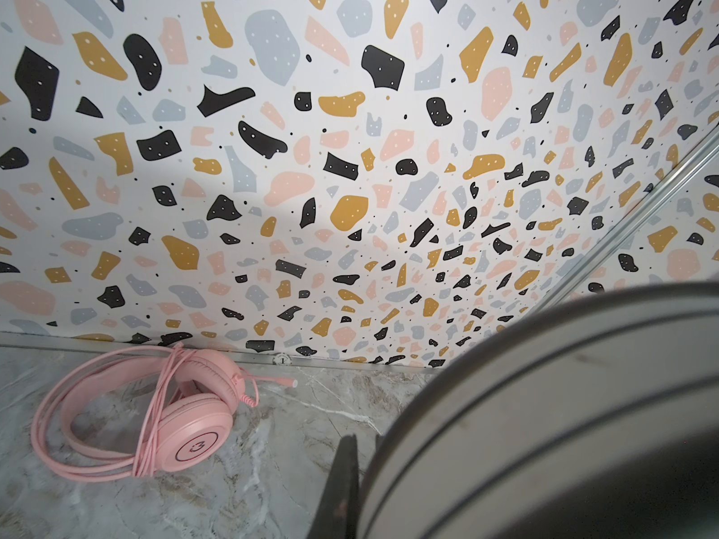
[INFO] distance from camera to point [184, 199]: 41 cm.
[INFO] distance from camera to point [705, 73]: 51 cm.
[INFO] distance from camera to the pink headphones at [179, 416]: 37 cm.
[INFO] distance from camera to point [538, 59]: 43 cm.
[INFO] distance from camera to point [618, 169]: 59 cm.
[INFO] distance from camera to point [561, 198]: 60 cm.
